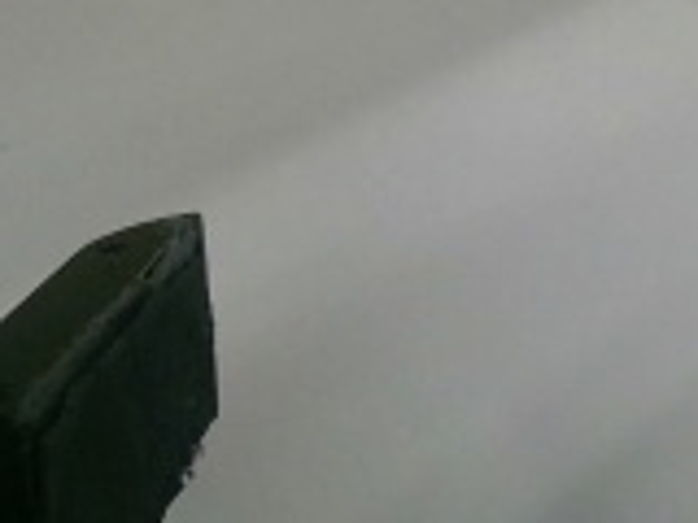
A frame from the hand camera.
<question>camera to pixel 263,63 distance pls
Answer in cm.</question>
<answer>23.0 cm, roughly.</answer>
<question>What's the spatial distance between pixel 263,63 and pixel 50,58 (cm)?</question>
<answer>I get 4.9 cm.</answer>
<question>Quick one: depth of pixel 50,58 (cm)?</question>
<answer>Its depth is about 23.1 cm.</answer>
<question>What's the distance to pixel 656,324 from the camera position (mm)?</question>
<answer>Roughly 189 mm.</answer>
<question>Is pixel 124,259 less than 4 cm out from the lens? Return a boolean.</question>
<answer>False</answer>
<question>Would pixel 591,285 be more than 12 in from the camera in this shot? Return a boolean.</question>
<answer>False</answer>
